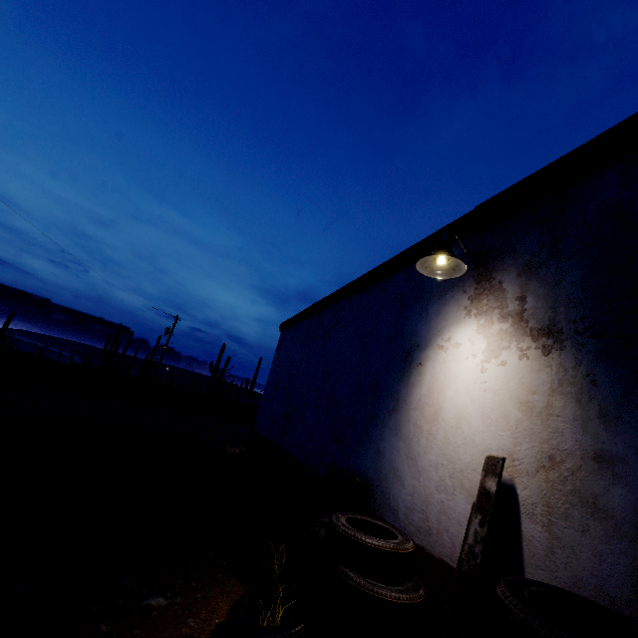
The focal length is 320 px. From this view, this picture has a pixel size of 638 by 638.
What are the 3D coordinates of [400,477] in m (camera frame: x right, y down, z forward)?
(0.86, 1.67, 3.37)

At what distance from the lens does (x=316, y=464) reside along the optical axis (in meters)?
5.20

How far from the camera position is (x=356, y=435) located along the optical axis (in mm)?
4402

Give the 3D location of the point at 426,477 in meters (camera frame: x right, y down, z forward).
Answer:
(1.03, 1.51, 3.05)

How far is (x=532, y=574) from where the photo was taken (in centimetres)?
202

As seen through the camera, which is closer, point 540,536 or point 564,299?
point 540,536

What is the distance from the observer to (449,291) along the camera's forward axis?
363 cm

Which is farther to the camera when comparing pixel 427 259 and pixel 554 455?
pixel 427 259

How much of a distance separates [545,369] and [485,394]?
0.53 metres

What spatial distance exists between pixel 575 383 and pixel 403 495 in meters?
1.95

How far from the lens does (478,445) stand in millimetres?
2656

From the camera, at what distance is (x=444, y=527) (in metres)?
2.70

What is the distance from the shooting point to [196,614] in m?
2.52

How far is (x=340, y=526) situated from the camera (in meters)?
2.41

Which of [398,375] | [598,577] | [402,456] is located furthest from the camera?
[398,375]

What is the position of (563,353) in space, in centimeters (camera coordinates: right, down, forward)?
(175, 25, 229)

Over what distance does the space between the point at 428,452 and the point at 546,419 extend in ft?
3.92

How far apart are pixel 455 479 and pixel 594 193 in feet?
8.40

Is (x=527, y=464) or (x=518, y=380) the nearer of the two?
(x=527, y=464)

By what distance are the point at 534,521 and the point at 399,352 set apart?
88.6 inches

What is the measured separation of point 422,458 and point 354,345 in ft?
7.95

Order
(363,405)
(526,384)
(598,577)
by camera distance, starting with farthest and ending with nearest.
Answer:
(363,405)
(526,384)
(598,577)

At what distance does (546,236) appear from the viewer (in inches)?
107
